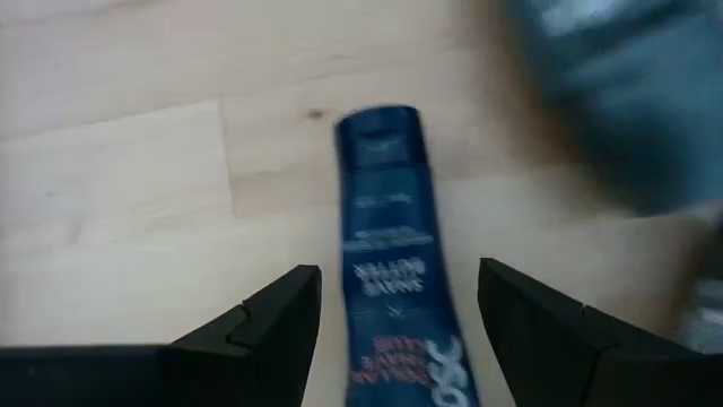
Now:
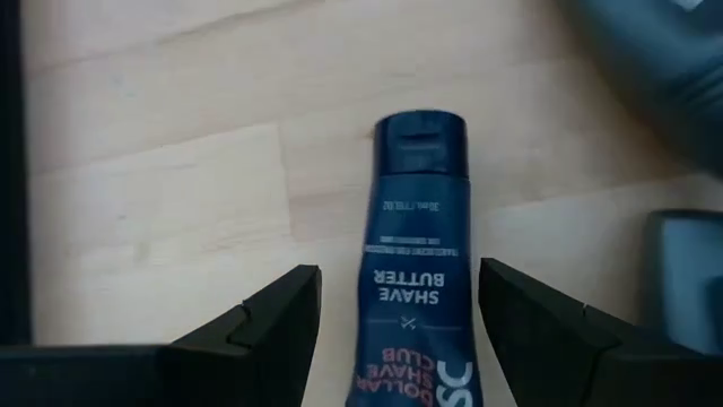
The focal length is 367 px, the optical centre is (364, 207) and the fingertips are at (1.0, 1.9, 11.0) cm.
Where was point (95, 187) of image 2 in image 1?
[19, 164]
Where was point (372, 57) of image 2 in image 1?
[311, 40]
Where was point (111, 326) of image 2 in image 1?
[43, 310]
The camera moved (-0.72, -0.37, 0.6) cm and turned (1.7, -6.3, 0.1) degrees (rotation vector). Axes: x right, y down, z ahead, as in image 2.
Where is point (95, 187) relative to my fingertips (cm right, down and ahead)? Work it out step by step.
Same point in image 1: (19, 164)
Lens distortion: small
Without the rotation = (19, 164) rotated by (-1.7, 6.3, -0.1) degrees = (89, 179)
Disparity in y = 179 − 187 = -8 px, too small to triangulate
Depth ≈ 14.9 cm
Right of the camera ≈ -11.1 cm
Down from the camera ≈ -0.8 cm
From the fingertips = (right, down, depth) − fingertips = (-11.1, -0.8, 14.9) − (1.0, 1.9, 11.0) = (-12.1, -2.7, 3.9) cm
Between the fingers? no
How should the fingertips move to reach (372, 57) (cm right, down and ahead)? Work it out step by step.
Same point in image 1: (311, 40)
Lens distortion: small
Without the rotation = (311, 40) rotated by (-1.7, 6.3, -0.1) degrees = (352, 55)
Disparity in x = 352 − 372 = -20 px
Pixels from centre = 352 − 364 = -12 px
Depth = (focal length × move right − pixels from centre × move ahead) / disparity = (367 × (-0.72) − (-12) × 0.6) / (-20) = (-264.24 − (-7.2)) / (-20) = -257.04 / (-20) = 12.9 cm
Right of the camera = (x − centre x) × depth / focal length = (372 − 364) × 12.9 / 367 = 0.3 cm
Down from the camera = (y − centre y) × depth / focal length = (57 − 207) × 12.9 / 367 = -5.3 cm
From the fingertips = (right, down, depth) − fingertips = (0.3, -5.3, 12.9) − (1.0, 1.9, 11.0) = (-0.7, -7.2, 1.9) cm
Between the fingers? no
